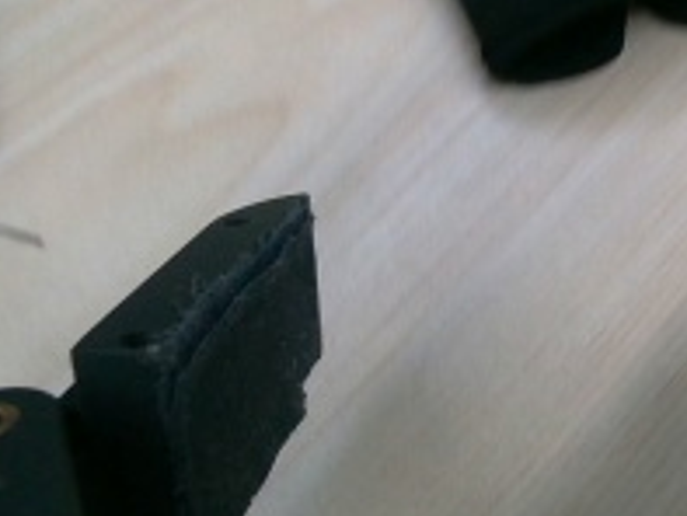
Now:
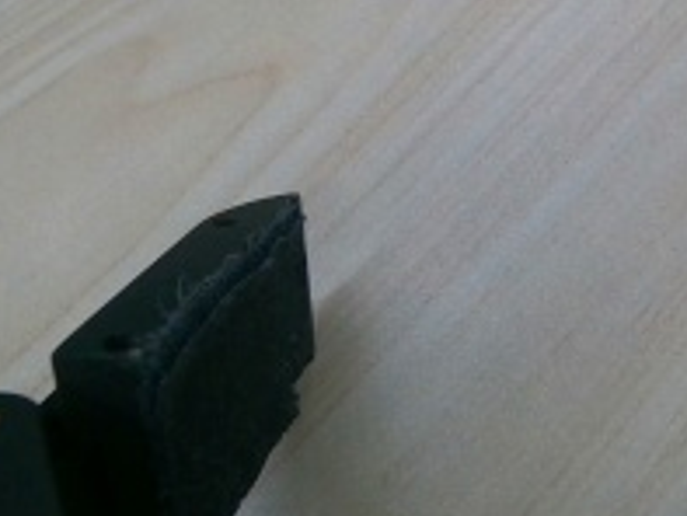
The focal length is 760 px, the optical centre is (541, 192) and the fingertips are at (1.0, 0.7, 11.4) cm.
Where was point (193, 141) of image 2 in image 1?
[216, 170]
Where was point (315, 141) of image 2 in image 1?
[325, 172]
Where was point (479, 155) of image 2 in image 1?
[464, 193]
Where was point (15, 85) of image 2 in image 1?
[53, 112]
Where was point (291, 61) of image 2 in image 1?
[301, 96]
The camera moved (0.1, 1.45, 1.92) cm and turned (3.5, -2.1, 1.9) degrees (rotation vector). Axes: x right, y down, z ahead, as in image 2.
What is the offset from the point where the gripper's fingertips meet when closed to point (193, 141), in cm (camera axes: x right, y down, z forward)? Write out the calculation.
In image 1: (216, 170)
Lens distortion: small
Without the rotation = (216, 170) rotated by (-3.5, 2.1, -1.9) degrees = (249, 227)
Disparity in y = 227 - 141 = 86 px
Pixels from centre = 227 - 192 = 35 px
Depth = (focal length * move down - pixels from centre * move ahead) / disparity = (760 * 1.45 - 35 * 1.92) / 86 = (1102 - 67.2) / 86 = 1034.8 / 86 = 12.0 cm
Right of the camera = (x - centre x) * depth / focal length = (193 - 541) * 12.0 / 760 = -5.5 cm
Down from the camera = (y - centre y) * depth / focal length = (141 - 192) * 12.0 / 760 = -0.8 cm
Offset = (right, down, depth) - fingertips = (-5.5, -0.8, 12.0) - (1.0, 0.7, 11.4) = (-6.5, -1.5, 0.6) cm
Between the fingers? no
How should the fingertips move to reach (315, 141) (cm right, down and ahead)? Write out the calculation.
In image 1: (325, 172)
Lens distortion: small
Without the rotation = (325, 172) rotated by (-3.5, 2.1, -1.9) degrees = (355, 225)
Disparity in y = 225 - 141 = 84 px
Pixels from centre = 225 - 192 = 33 px
Depth = (focal length * move down - pixels from centre * move ahead) / disparity = (760 * 1.45 - 33 * 1.92) / 84 = (1102 - 63.36) / 84 = 1038.64 / 84 = 12.4 cm
Right of the camera = (x - centre x) * depth / focal length = (315 - 541) * 12.4 / 760 = -3.7 cm
Down from the camera = (y - centre y) * depth / focal length = (141 - 192) * 12.4 / 760 = -0.8 cm
Offset = (right, down, depth) - fingertips = (-3.7, -0.8, 12.4) - (1.0, 0.7, 11.4) = (-4.7, -1.5, 1.0) cm
Between the fingers? maybe
